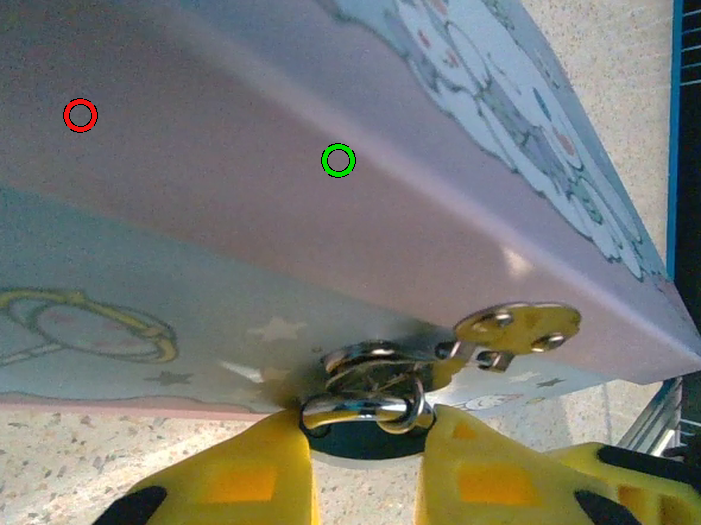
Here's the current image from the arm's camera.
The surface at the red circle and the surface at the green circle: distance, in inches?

Just about 0.8 in.

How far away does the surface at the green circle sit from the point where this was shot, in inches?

1.7 in or so.

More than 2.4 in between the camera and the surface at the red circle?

No.

